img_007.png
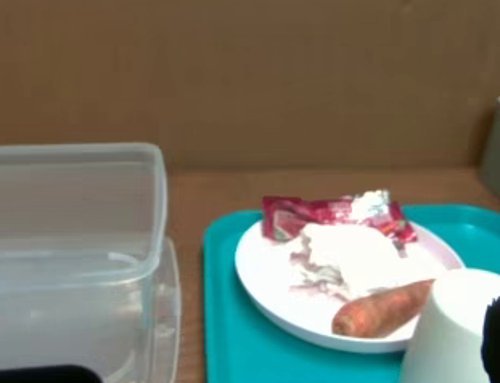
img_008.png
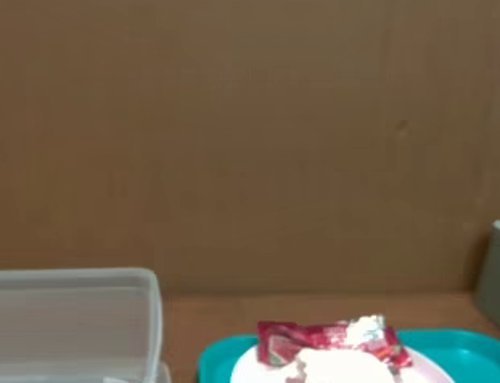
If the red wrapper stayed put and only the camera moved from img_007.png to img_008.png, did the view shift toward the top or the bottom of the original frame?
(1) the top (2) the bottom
1
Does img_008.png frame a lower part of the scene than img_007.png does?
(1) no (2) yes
1
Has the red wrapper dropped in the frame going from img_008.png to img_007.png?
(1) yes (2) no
2
